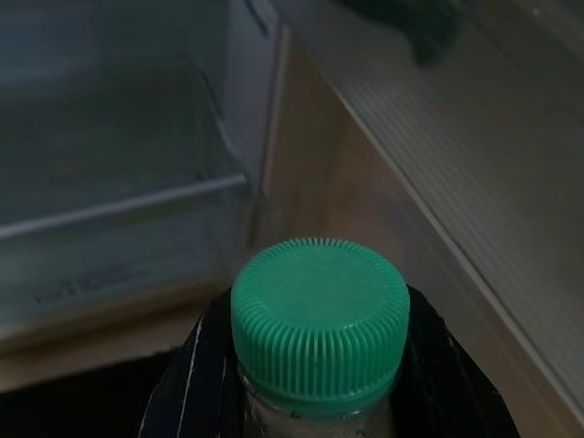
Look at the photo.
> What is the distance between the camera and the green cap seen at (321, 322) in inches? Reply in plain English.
The camera is 2.7 inches from the green cap seen at (321, 322).
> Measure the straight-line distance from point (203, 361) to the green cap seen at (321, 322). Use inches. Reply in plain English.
My estimate is 0.8 inches.
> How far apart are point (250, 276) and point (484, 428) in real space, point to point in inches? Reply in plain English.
Best guess: 1.5 inches.
